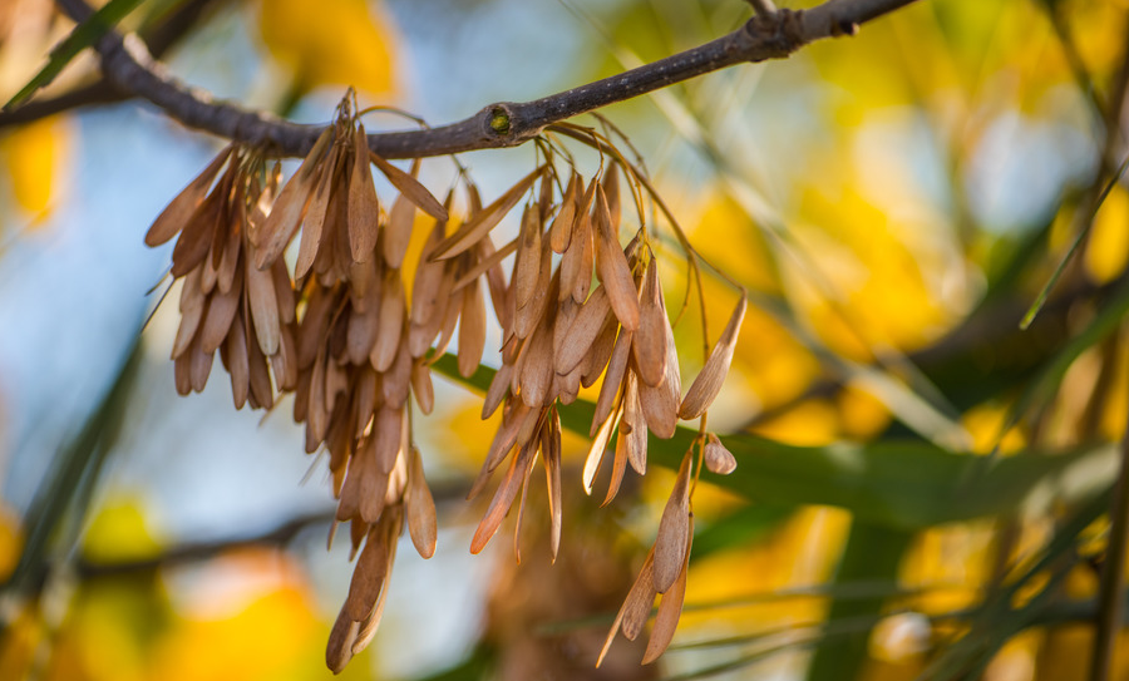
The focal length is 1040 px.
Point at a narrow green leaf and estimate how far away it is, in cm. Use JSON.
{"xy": [871, 470], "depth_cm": 31.3}
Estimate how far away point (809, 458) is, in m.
0.296
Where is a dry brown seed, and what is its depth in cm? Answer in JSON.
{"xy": [669, 610], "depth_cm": 23.3}
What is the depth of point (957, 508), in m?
0.314
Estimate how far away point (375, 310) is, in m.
0.250
